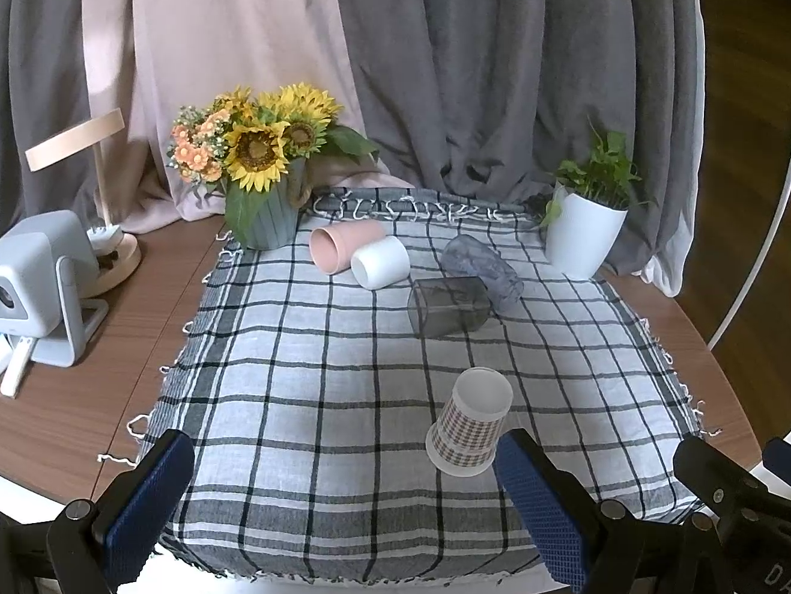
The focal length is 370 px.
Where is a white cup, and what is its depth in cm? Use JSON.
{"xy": [380, 264], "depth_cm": 50.1}
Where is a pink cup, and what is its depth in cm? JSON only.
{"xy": [334, 245], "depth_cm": 54.8}
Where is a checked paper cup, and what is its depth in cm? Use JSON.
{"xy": [460, 440], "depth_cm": 29.8}
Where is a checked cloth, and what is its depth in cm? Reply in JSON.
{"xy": [307, 392], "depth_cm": 40.2}
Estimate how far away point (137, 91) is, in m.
0.54
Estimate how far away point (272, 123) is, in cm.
42.0
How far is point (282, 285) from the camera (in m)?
0.54
